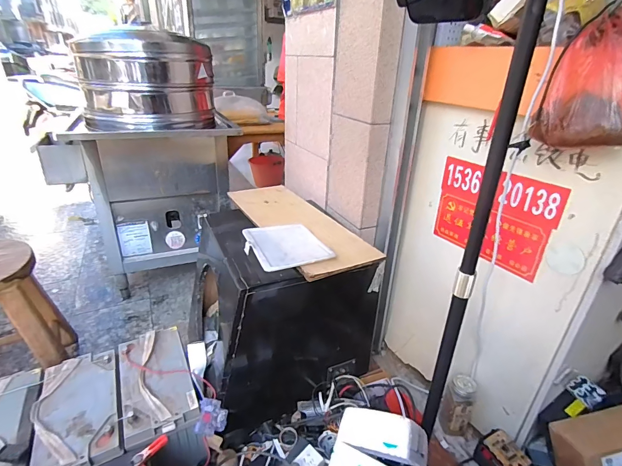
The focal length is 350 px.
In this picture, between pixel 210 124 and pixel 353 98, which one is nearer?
pixel 353 98

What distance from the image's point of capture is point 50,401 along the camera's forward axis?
2.762ft

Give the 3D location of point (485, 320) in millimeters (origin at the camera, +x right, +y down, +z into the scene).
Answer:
(450, 225, 901)

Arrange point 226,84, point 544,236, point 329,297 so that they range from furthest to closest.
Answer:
point 226,84, point 329,297, point 544,236

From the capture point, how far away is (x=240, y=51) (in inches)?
99.19

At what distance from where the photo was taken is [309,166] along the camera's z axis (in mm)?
1248

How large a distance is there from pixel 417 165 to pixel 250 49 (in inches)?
81.20

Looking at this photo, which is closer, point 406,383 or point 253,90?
point 406,383

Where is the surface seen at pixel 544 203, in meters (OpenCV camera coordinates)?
(0.487, -0.061, 0.730)

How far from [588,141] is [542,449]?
2.457ft

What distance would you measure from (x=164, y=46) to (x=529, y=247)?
1.306 meters

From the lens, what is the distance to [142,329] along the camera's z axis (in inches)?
53.32

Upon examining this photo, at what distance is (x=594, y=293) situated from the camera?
677mm

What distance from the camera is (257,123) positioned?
2053 mm

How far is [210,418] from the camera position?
2.752ft

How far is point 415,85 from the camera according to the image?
2.843 feet

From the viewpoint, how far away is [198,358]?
37.97 inches

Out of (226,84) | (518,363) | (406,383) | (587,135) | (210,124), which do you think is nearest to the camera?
(587,135)

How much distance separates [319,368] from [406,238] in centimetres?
47.0

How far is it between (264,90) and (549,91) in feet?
6.823

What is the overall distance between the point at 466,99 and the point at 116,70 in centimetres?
116.3

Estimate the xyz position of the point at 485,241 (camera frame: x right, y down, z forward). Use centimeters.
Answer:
(42.5, 2.2, 85.1)

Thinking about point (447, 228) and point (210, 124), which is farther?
point (210, 124)
